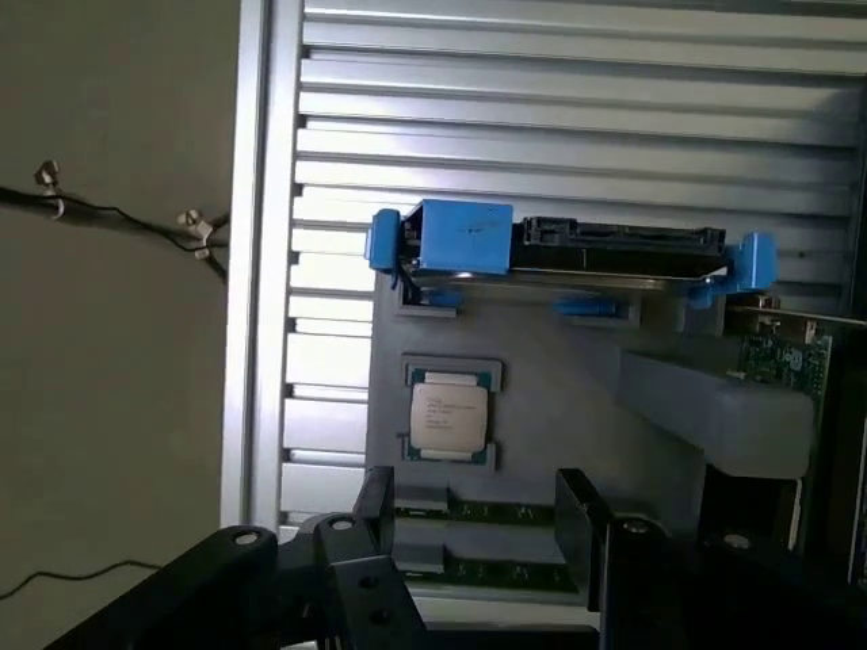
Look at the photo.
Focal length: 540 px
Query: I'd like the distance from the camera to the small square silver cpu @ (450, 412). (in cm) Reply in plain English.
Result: Along the camera's viewing axis, the small square silver cpu @ (450, 412) is 28.8cm out.
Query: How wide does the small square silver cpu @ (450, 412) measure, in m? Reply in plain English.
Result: The true width of the small square silver cpu @ (450, 412) is 0.041m.
